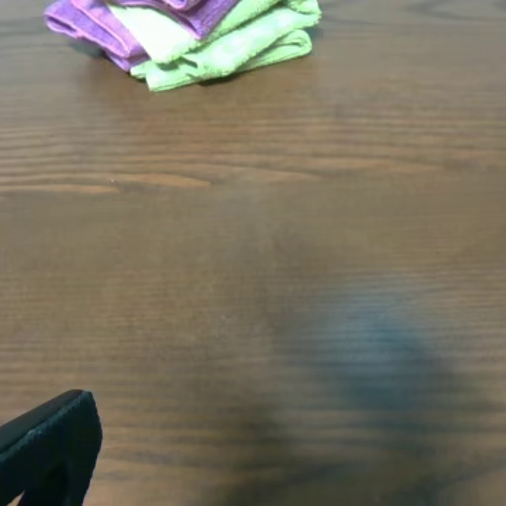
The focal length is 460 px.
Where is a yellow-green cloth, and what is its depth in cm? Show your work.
Location: (203, 65)
Endpoints: (144, 78), (309, 39)
Size in the image = sqrt((309 - 144)^2 + (78 - 39)^2) = 170 px
Actual size: about 14.8 cm
Depth = focal length * actual size / size in the image = 460 * 14.8 / 170 = 40.0 cm
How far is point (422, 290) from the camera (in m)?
0.253
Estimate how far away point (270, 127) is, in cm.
34.8
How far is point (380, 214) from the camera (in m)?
0.290
